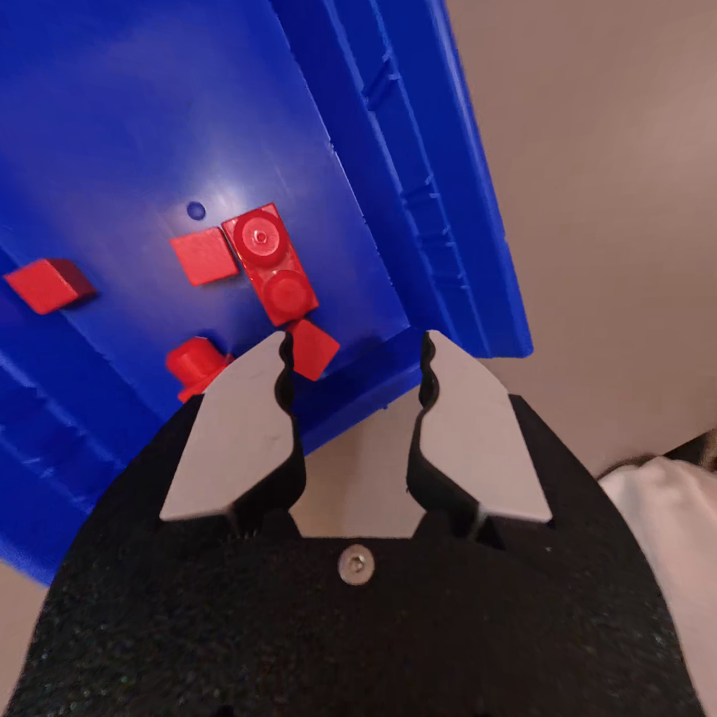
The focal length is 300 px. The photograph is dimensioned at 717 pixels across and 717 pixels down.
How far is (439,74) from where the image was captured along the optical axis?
0.347 feet

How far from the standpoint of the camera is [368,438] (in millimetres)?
254

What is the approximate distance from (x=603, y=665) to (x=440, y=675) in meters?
0.022

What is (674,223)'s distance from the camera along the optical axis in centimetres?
29.3

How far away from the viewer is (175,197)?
6.60 inches

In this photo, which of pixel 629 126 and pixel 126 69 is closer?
pixel 126 69

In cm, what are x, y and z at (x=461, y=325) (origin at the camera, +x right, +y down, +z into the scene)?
(6.1, -2.0, 18.0)

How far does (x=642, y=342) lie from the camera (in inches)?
12.87

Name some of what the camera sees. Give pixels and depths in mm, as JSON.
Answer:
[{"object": "blue box", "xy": [388, 163], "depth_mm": 152}]

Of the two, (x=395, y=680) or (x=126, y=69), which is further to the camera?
(x=126, y=69)

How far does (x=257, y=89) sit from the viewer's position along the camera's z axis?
166 millimetres

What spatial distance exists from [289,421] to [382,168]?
0.142m

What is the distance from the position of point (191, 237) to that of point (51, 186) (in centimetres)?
7.3

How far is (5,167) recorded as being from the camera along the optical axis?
144 millimetres

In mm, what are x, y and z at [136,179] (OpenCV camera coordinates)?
(-118, -96, 161)

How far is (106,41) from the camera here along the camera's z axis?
14.4 centimetres

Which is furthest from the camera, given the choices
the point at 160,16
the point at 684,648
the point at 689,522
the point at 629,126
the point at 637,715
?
the point at 689,522

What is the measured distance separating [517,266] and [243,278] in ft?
0.712
